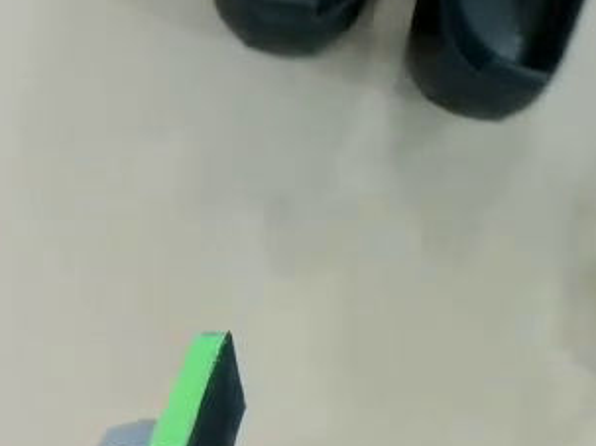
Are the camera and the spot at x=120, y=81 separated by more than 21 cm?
Yes
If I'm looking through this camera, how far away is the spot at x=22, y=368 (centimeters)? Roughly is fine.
Around 38 cm
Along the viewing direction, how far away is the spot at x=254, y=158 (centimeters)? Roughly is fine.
Around 36 cm
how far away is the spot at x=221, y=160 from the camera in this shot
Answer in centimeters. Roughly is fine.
Around 36 cm
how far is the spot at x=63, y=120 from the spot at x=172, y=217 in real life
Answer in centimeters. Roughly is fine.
Around 7 cm
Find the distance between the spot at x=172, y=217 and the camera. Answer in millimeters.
Around 365 mm
